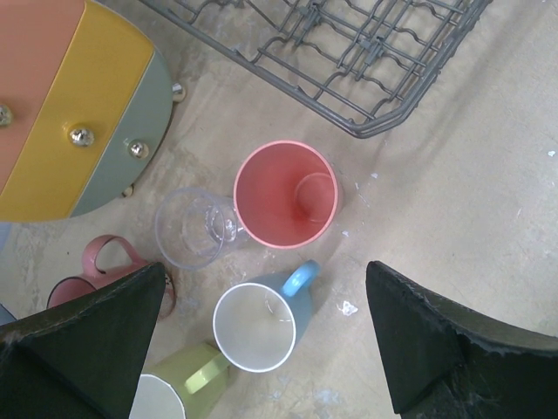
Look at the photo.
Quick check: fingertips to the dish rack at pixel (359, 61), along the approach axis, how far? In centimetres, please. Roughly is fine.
Around 29 centimetres to go.
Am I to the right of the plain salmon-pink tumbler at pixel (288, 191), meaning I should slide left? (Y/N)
N.
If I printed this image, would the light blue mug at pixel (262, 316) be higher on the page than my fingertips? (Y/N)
N.
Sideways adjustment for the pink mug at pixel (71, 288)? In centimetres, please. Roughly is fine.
Roughly 22 centimetres to the left for the pink mug at pixel (71, 288).
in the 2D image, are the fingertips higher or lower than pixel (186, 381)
The fingertips are higher in the 2D image.
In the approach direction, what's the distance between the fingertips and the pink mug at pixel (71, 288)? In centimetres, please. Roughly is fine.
That'd be 11 centimetres.
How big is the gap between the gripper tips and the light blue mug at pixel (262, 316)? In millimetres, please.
Distance is 285 millimetres.
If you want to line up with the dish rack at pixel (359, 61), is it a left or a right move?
Pretty sure it's right.
